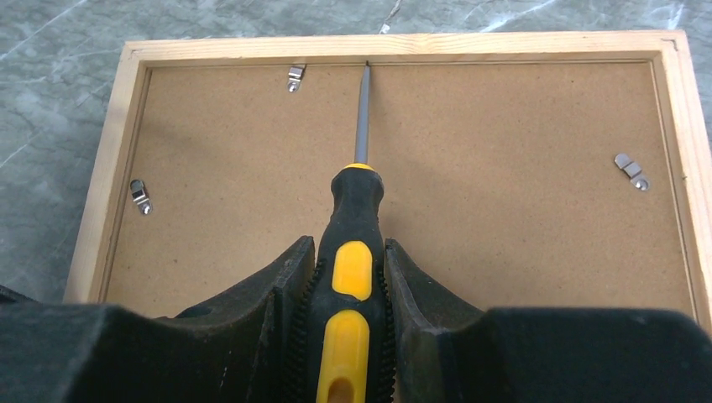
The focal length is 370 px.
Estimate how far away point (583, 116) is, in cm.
20.4
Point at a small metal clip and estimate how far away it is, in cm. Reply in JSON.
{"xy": [626, 164], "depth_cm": 19.5}
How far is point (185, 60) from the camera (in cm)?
23.1
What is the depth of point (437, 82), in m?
0.22
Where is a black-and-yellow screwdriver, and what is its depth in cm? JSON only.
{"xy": [342, 343], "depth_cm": 8.9}
